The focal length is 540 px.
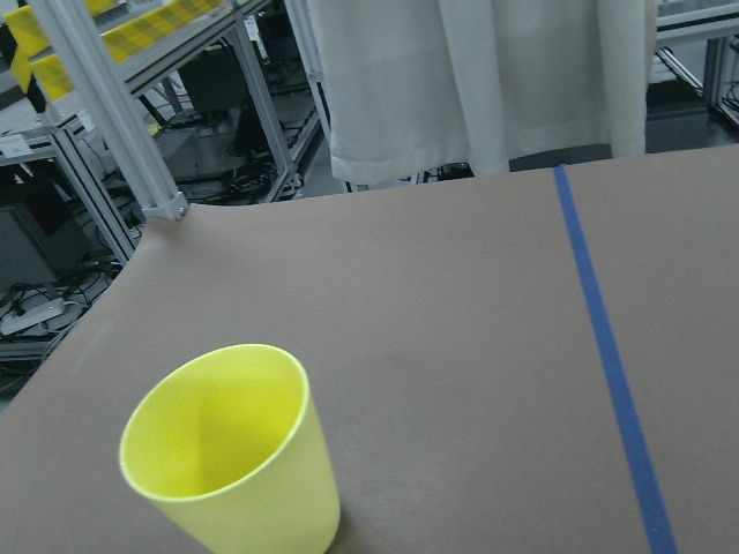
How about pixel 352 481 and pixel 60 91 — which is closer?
pixel 352 481

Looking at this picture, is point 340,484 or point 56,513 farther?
point 56,513

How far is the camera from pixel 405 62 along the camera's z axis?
104.7cm

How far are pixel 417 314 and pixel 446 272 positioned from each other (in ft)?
0.161

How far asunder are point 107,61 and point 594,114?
35.82 inches

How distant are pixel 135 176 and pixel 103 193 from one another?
3.230ft

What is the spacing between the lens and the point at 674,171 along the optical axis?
0.447 m

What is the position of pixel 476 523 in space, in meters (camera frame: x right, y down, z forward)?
(0.050, 0.114, 0.250)

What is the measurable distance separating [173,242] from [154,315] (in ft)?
0.375

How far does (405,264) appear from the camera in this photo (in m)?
0.431

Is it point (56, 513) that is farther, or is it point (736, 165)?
point (736, 165)

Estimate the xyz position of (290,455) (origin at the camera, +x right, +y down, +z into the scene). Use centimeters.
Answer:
(-3.0, 6.6, 20.0)

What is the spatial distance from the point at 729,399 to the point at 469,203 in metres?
0.266

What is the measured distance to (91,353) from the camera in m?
0.432

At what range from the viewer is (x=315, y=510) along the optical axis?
23.1cm

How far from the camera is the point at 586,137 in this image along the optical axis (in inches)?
43.00

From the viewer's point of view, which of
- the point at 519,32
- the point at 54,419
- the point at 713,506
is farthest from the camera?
the point at 519,32

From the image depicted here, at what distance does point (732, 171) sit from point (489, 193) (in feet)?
0.632

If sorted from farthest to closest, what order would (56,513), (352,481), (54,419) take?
(54,419)
(56,513)
(352,481)

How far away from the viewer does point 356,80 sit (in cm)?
106.0

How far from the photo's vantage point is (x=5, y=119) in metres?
1.462

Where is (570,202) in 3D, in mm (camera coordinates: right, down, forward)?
(168, -64, 447)

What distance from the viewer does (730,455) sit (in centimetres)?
24.7
